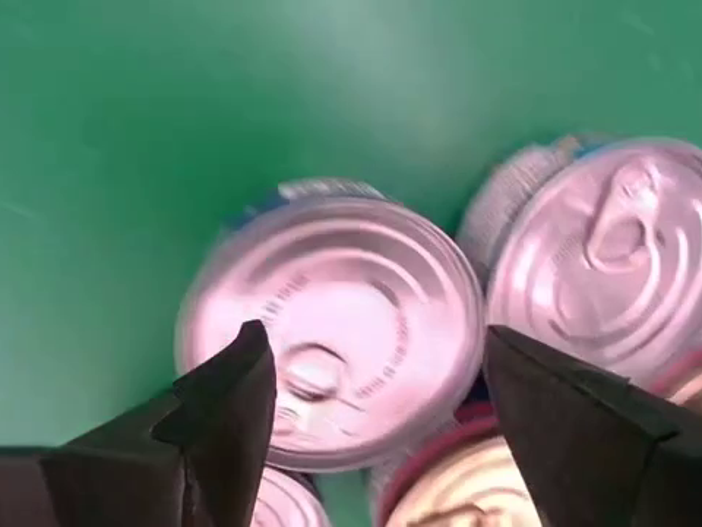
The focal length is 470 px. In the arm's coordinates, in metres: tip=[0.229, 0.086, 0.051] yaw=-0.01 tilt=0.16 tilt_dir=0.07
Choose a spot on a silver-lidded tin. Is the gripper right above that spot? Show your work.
Silver-lidded tin: pixel (337, 316)
Where the gripper would land: (366, 302)
Gap right in the image ≈ -0.008 m
Gap up in the image ≈ -0.004 m
Image right, in the arm's axes = (cos(yaw), sin(yaw)) = (cos(-0.01), sin(-0.01)) = (1.000, -0.010)
Image up, in the arm's axes = (-sin(yaw), cos(yaw)) = (0.010, 1.000)
Move = gap right × image right + gap up × image up = -0.008 × (1.000, -0.010) + (-0.004) × (0.010, 1.000) = (-0.008, -0.004) m
New position = tip + move = (0.229, 0.086) + (-0.008, -0.004) = (0.221, 0.082) m
Length of the move = √((-0.008)² + (-0.004)²) = 0.009 m
Lined up (within 0.02 m)? 0.009 < 0.02, so yes
